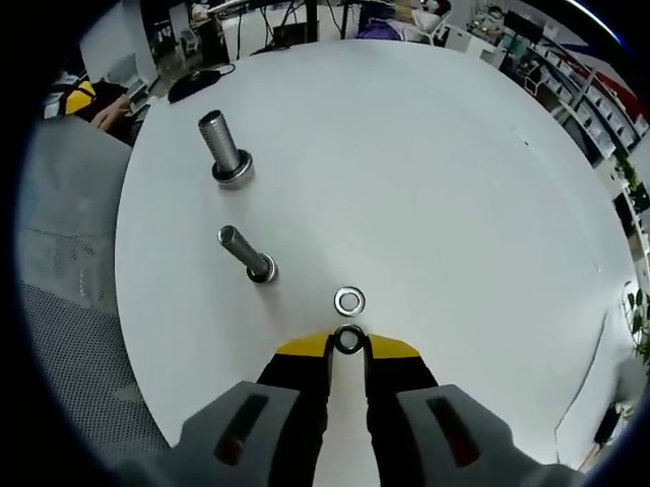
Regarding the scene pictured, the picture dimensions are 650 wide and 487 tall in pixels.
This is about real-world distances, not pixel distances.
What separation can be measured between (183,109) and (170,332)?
13.26 inches

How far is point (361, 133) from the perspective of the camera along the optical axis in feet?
0.638

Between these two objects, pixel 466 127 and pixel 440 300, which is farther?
pixel 466 127

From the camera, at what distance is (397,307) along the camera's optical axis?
0.132m

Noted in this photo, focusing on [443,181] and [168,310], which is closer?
[168,310]

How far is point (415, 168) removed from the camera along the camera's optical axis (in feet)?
0.587

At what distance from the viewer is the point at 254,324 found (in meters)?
0.124

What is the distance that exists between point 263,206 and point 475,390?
0.217 m

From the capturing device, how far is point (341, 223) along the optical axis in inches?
6.05

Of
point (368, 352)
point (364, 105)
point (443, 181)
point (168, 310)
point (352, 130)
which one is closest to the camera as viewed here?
point (368, 352)

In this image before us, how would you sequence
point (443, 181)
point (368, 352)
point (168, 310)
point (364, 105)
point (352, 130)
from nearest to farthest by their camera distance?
point (368, 352) < point (168, 310) < point (443, 181) < point (352, 130) < point (364, 105)

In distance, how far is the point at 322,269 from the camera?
140 mm

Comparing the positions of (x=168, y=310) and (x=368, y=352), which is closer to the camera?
(x=368, y=352)

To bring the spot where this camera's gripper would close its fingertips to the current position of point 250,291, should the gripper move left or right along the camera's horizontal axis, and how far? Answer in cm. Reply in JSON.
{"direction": "left", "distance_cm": 6.9}

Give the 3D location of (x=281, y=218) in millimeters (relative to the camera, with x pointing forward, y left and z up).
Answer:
(154, 41, 18)

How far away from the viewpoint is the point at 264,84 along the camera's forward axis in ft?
0.797

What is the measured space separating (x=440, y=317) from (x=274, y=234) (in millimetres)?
130

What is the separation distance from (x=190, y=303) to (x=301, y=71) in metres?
0.354

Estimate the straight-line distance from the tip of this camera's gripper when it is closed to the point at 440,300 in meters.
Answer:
0.062

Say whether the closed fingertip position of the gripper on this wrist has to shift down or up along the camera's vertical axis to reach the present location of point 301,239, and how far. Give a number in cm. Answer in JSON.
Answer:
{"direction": "up", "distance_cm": 5.8}

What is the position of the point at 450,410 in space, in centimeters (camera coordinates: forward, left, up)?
(4.3, -3.4, -5.1)

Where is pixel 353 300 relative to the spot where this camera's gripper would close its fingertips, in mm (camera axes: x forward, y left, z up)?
(5, 1, 19)

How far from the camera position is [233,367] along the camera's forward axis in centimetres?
11.1

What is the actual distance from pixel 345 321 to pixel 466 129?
275 millimetres

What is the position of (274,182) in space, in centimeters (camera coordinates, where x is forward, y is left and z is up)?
(16.7, 5.2, 5.0)

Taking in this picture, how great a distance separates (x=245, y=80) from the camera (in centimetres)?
25.5

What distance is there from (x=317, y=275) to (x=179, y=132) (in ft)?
0.897
